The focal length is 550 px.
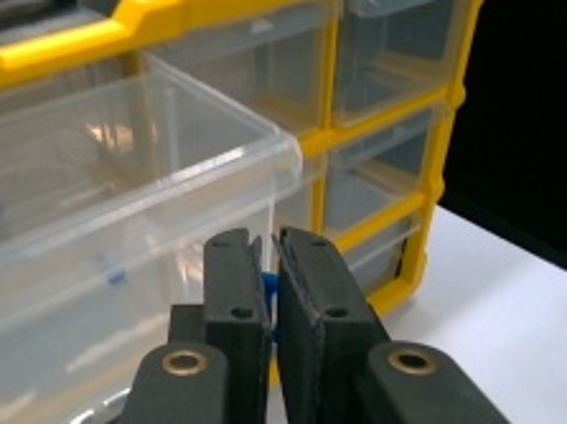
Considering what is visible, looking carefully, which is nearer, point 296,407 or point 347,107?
point 296,407

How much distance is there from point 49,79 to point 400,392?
7.64 inches

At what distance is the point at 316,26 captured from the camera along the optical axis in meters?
0.29

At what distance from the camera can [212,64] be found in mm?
269

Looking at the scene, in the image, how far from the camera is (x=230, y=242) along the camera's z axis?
10.9 centimetres

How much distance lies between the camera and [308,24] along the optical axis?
28.3cm

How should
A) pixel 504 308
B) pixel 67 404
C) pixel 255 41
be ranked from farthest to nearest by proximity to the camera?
pixel 504 308 > pixel 255 41 > pixel 67 404

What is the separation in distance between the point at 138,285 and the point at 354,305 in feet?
0.33

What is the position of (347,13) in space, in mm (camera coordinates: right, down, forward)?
(32, -106, 308)

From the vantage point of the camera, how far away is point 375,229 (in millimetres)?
436

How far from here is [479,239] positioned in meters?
0.61

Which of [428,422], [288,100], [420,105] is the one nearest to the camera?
[428,422]

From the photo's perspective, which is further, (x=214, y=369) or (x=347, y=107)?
(x=347, y=107)

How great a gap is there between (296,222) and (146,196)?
24.3cm

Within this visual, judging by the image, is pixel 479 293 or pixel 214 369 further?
pixel 479 293

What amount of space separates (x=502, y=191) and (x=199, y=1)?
1355 mm

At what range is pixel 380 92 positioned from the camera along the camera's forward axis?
1.182 ft

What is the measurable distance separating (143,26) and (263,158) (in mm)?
97

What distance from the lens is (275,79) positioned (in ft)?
0.99

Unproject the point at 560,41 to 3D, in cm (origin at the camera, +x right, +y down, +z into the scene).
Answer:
(55.7, -34.5, 123.3)

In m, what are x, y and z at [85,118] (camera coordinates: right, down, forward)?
(-0.073, -0.035, 0.196)

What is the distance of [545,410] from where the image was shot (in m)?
0.44

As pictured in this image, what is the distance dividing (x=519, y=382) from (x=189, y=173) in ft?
1.32
